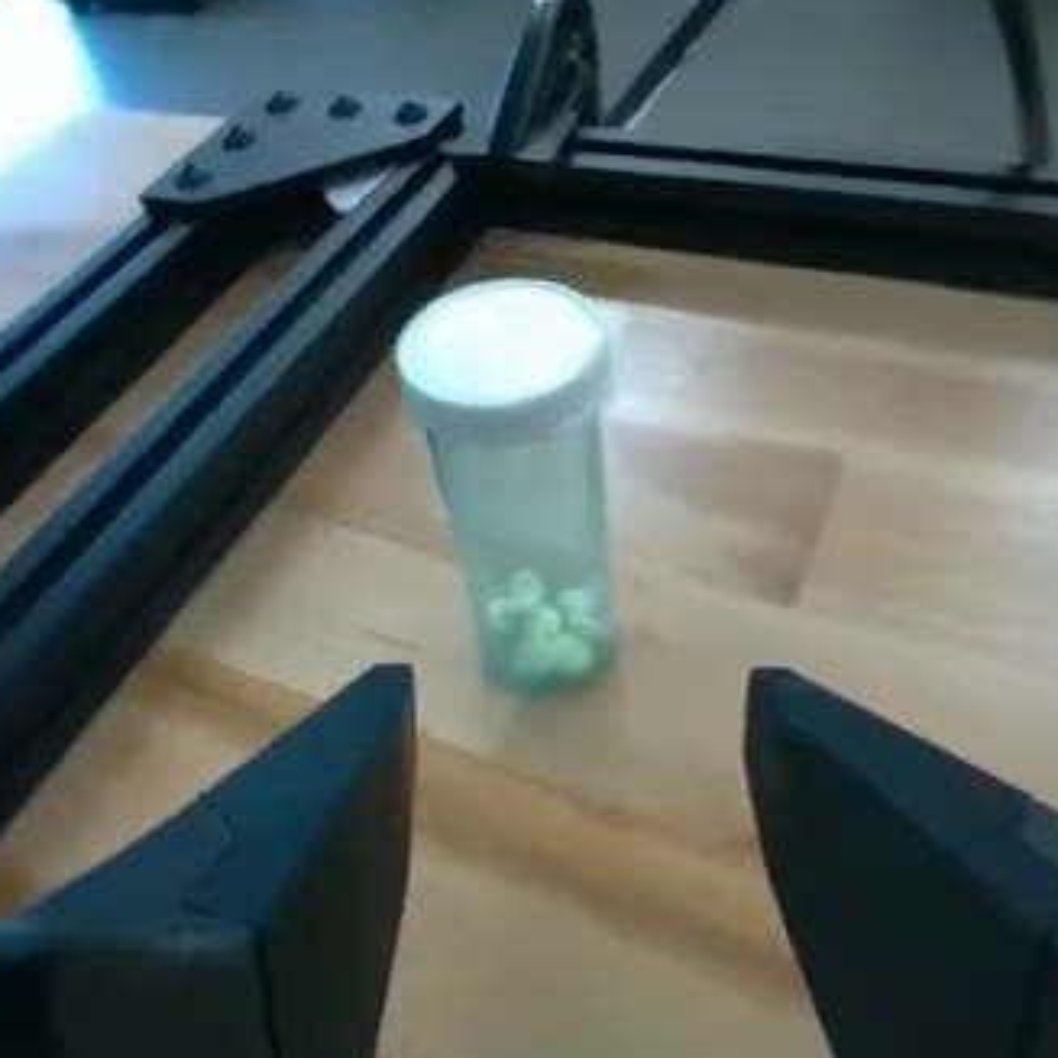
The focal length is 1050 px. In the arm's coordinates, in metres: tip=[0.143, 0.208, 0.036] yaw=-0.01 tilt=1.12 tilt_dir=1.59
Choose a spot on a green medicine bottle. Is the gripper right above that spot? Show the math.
Green medicine bottle: pixel (503, 357)
Going straight down, the gripper lands at: (585, 924)
Offset right in the picture ≈ -0.008 m
Offset up in the picture ≈ 0.050 m
Picture right, in the arm's axes = (cos(yaw), sin(yaw)) = (cos(-0.01), sin(-0.01)) = (1.000, -0.010)
Picture up, in the arm's axes = (-sin(yaw), cos(yaw)) = (0.010, 1.000)
Move = offset right × picture right + offset up × picture up = -0.008 × (1.000, -0.010) + 0.050 × (0.010, 1.000) = (-0.007, 0.050) m
Target = tip + move = (0.143, 0.208) + (-0.007, 0.050) = (0.136, 0.258) m
Distance to move = √((-0.007)² + 0.050²) = 0.050 m
Lined up (within 0.02 m)? 0.050 ≥ 0.02, so no
